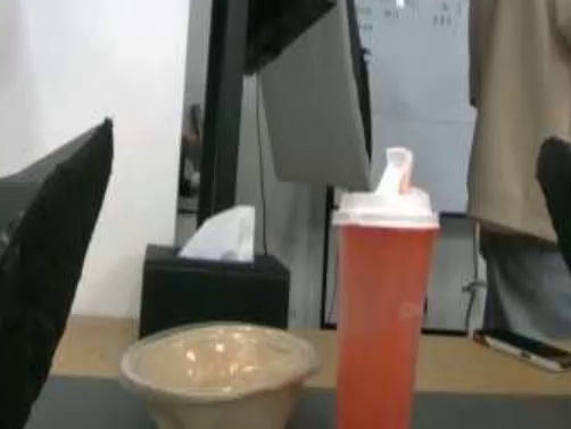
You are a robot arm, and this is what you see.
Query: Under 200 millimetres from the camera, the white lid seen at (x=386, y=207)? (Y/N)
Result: N.
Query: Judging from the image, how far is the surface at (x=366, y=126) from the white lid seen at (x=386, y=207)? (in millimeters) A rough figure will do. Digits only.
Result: 1605
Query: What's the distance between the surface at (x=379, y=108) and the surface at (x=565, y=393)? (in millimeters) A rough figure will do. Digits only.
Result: 2193
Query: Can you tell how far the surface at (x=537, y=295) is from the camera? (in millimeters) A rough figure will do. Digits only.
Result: 1430
